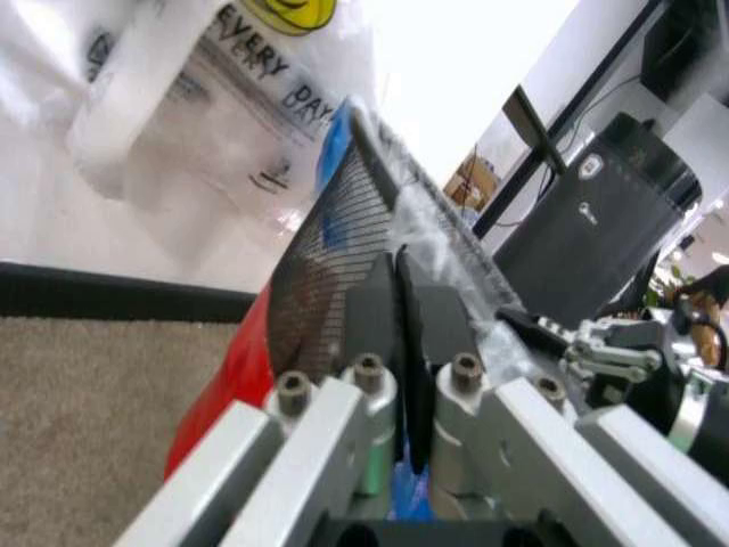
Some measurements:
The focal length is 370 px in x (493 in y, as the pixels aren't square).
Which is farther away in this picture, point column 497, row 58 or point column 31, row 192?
point column 497, row 58
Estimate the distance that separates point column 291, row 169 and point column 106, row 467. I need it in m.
0.290 meters
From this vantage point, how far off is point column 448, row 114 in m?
0.613 meters
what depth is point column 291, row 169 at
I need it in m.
0.399 meters
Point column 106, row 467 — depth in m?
0.359 meters
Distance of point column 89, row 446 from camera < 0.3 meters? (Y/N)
N
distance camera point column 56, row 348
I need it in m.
0.385 meters
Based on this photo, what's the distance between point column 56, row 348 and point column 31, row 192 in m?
0.133 meters
